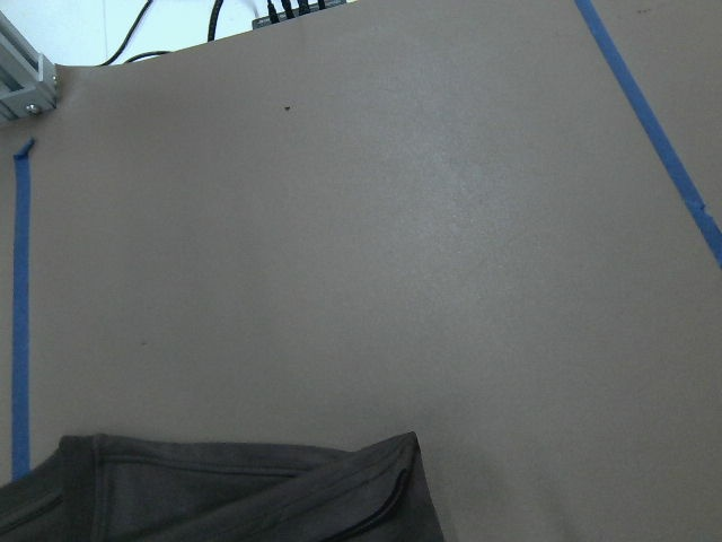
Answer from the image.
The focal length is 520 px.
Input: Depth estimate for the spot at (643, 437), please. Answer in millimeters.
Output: 255
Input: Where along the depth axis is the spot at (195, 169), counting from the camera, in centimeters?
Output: 34.4
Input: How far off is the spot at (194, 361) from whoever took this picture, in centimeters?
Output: 29.5
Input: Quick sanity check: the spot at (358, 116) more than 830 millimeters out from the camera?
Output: No
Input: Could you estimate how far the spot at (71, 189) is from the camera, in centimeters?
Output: 34.8
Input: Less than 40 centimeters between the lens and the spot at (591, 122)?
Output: Yes
